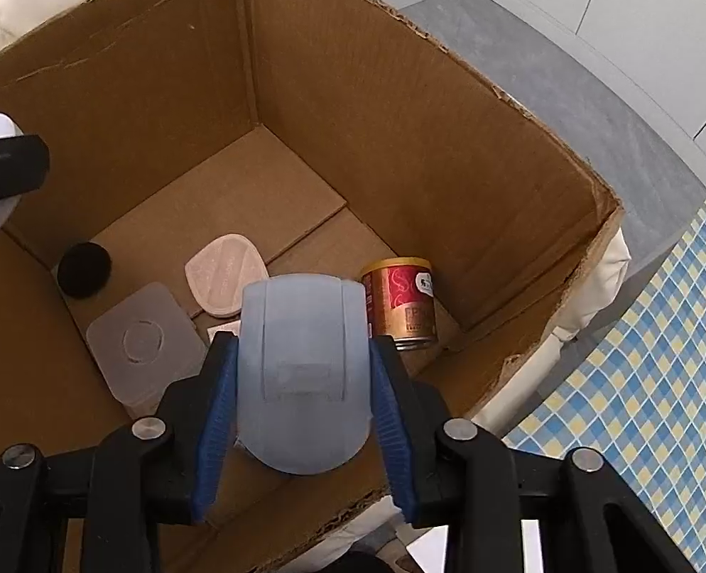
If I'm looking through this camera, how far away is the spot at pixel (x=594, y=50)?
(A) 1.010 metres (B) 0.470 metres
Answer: A
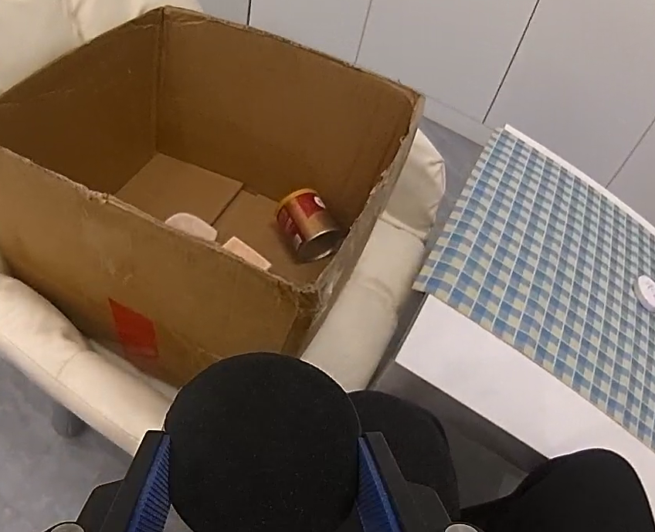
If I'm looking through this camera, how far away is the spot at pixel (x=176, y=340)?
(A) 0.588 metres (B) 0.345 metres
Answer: B
